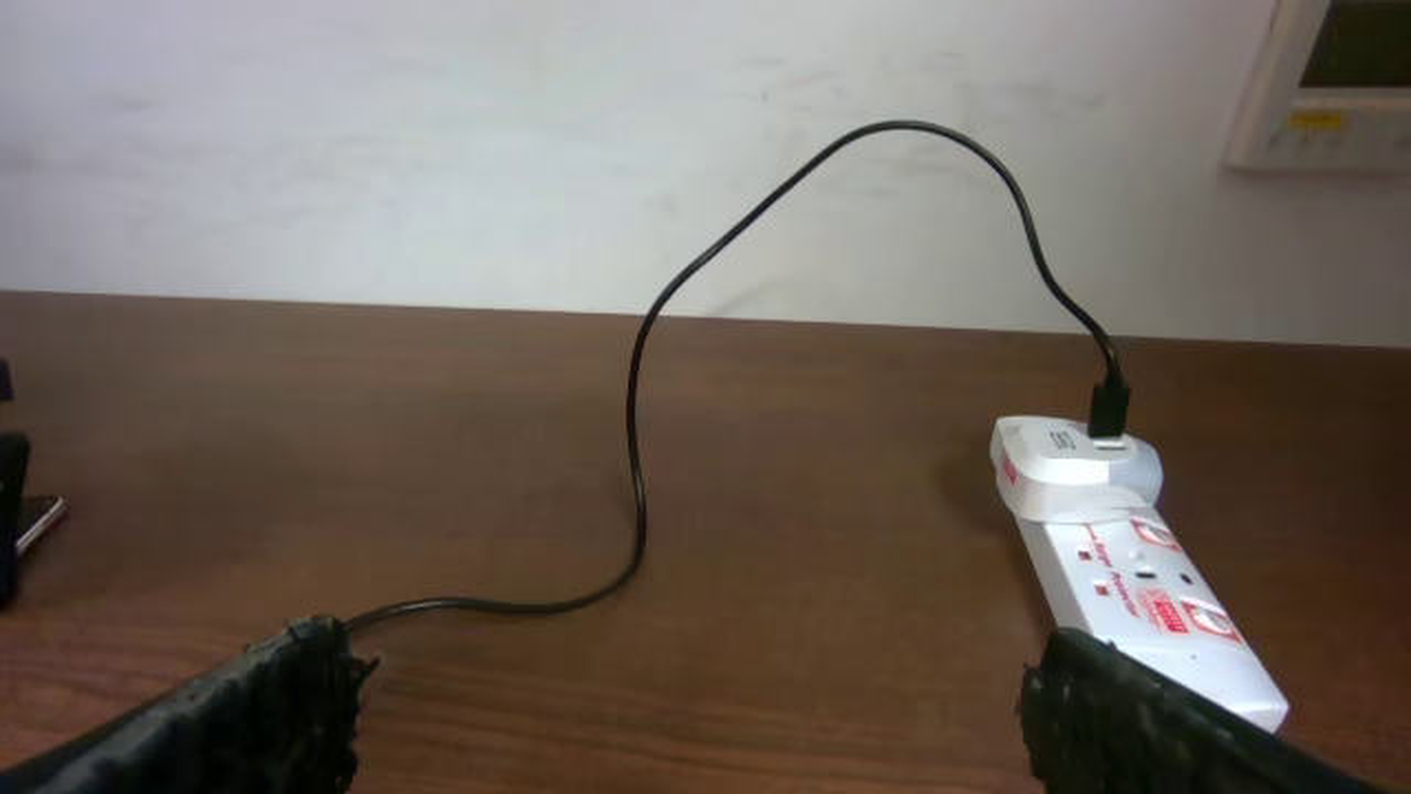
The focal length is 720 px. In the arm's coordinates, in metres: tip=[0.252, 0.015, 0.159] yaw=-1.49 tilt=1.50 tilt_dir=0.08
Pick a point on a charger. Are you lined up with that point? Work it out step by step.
Charger: at (633, 442)
Going straight down, the gripper lands: below the image
Error right in the image ≈ -0.044 m
Error up in the image ≈ 0.301 m
Image right, in the arm's axes = (cos(yaw), sin(yaw)) = (cos(-1.49), sin(-1.49)) = (0.081, -0.997)
Image up, in the arm's axes = (-sin(yaw), cos(yaw)) = (0.997, 0.081)
Move = error right × image right + error up × image up = -0.044 × (0.081, -0.997) + 0.301 × (0.997, 0.081) = (0.297, 0.068) m
Target = tip + move = (0.252, 0.015) + (0.297, 0.068) = (0.549, 0.083) m
Length of the move = √(0.297² + 0.068²) = 0.305 m
Lined up (within 0.02 m)? 0.305 ≥ 0.02, so no
